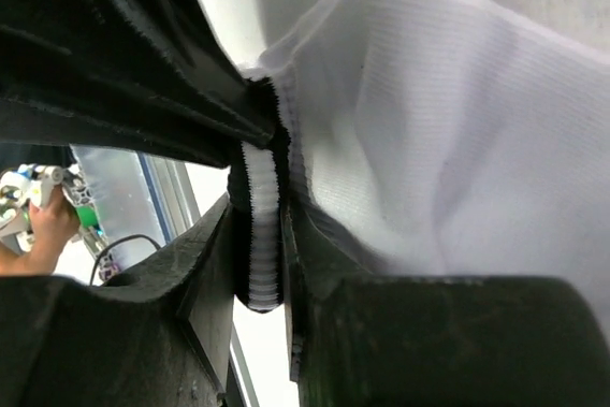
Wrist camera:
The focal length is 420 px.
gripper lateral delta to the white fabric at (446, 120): right: 0.041 m
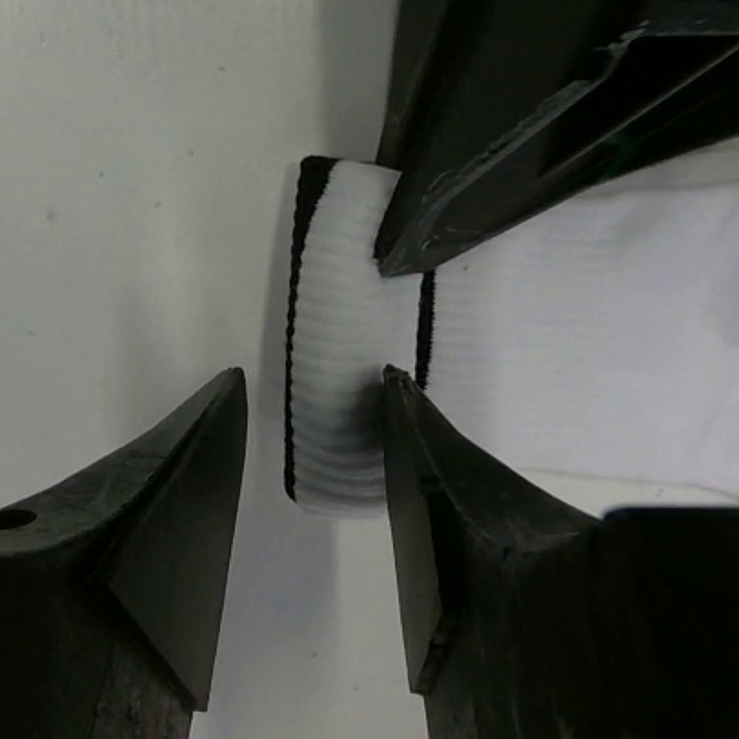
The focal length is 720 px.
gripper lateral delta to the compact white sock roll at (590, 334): right: 0.071 m
